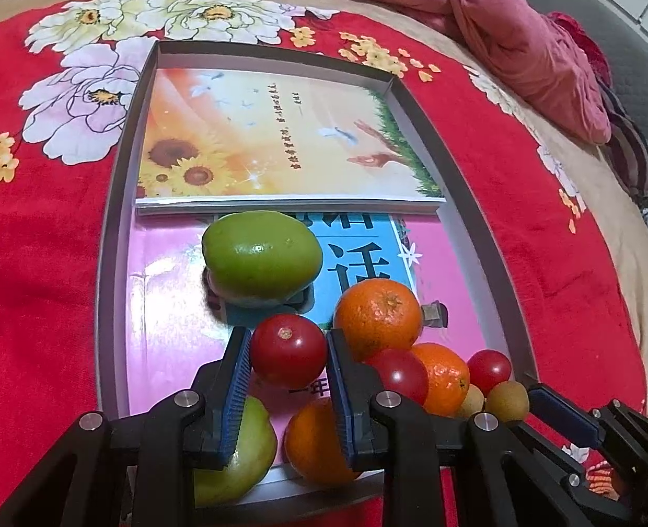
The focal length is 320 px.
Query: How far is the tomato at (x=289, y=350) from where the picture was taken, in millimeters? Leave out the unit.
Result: 107
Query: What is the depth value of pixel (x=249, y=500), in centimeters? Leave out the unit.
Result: 10.4
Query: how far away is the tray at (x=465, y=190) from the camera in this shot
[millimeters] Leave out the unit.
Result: 223
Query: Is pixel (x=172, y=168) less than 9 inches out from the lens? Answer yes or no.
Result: yes
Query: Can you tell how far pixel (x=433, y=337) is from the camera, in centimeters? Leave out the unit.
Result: 18.5
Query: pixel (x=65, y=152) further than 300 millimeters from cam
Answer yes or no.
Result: no
